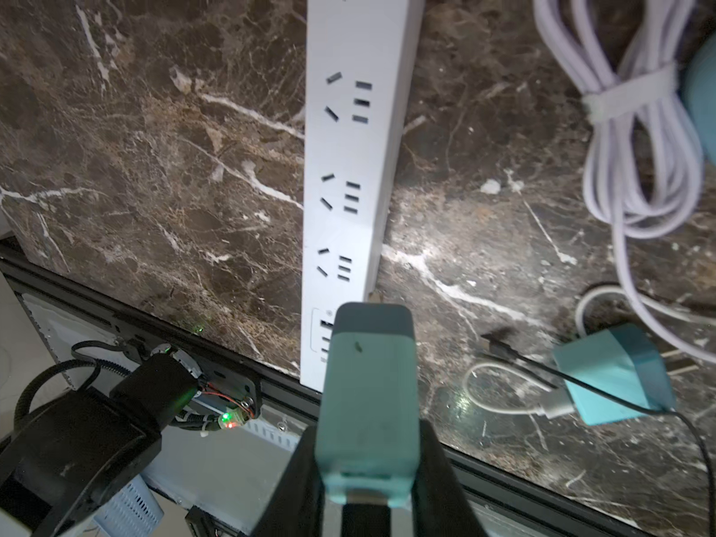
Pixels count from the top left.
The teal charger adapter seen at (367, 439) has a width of 2.5 centimetres.
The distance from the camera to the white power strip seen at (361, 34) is 12.3 centimetres.
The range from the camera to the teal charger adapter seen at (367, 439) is 7.2 centimetres.
